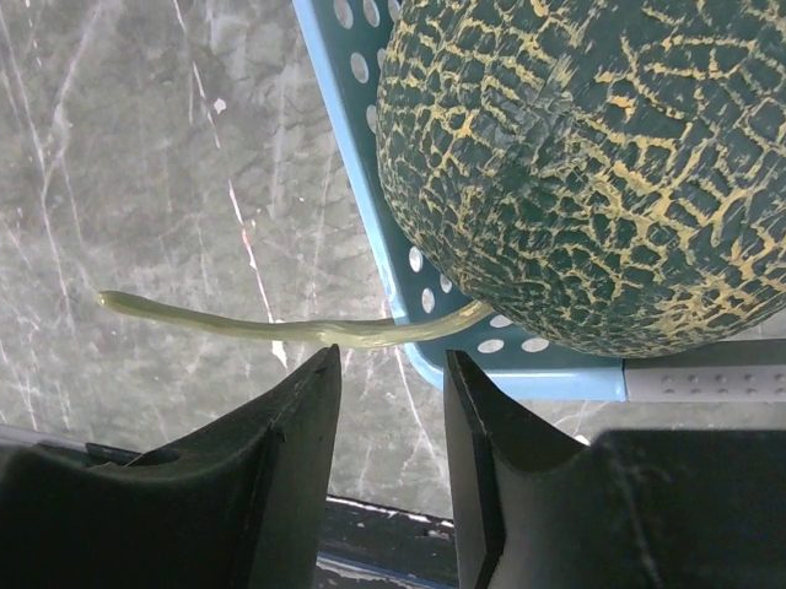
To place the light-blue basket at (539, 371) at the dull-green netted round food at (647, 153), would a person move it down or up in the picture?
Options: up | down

up

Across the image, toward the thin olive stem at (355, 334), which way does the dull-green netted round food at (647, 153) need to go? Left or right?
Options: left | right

left

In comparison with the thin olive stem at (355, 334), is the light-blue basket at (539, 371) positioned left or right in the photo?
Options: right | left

right

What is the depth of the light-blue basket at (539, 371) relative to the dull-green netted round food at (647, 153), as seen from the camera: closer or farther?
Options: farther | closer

farther

